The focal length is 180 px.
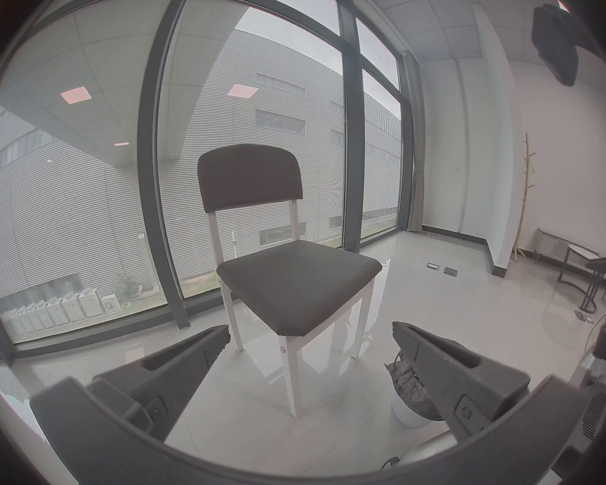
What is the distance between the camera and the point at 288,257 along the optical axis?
21.01 inches

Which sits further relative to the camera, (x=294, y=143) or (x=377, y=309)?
(x=294, y=143)

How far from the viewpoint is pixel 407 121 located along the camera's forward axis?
6.717 feet

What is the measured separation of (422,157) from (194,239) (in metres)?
2.96

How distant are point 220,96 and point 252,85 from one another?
228 millimetres

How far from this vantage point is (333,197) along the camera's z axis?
1501 mm

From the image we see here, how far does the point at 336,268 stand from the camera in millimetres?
454

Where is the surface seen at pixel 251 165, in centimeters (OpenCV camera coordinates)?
(-16.7, -24.9, 52.8)

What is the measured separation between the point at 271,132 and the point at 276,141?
2.64 inches

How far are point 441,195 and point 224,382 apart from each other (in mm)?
3254

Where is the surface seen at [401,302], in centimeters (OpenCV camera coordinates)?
(60.9, 36.9, 96.2)

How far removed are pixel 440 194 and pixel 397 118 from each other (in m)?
1.33

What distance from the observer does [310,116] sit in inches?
45.21

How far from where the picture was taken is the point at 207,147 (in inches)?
31.03

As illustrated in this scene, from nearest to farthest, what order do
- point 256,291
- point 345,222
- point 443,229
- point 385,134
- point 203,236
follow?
1. point 256,291
2. point 203,236
3. point 345,222
4. point 385,134
5. point 443,229

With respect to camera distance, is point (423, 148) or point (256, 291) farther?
point (423, 148)

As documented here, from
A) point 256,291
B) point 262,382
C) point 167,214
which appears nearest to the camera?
point 256,291

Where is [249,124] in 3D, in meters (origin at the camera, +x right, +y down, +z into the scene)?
(-0.321, -0.701, 0.893)

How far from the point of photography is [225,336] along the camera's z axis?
3.53 inches

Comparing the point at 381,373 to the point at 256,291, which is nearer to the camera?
the point at 256,291

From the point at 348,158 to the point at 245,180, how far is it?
1232 mm

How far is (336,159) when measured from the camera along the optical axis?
56.16 inches

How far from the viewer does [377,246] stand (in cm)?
191.1
